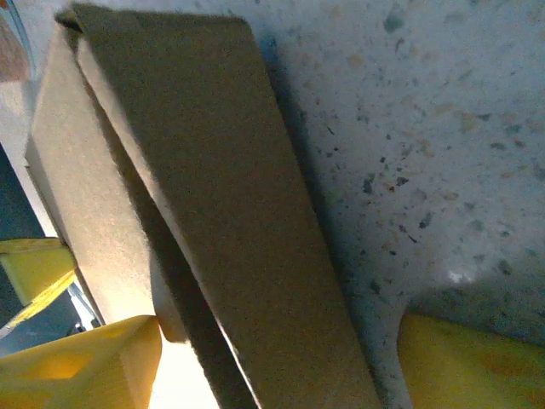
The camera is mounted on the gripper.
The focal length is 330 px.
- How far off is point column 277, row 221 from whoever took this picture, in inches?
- Looks like 3.1 in.
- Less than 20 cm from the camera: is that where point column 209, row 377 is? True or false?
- True
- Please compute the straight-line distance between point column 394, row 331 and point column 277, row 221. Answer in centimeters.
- Roughly 5.3 cm in a straight line.
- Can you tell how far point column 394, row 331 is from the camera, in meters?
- Point column 394, row 331 sits about 0.098 m away.
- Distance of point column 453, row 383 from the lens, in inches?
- Depth: 2.6 in.
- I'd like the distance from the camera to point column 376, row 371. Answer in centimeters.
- It's about 11.1 cm away.
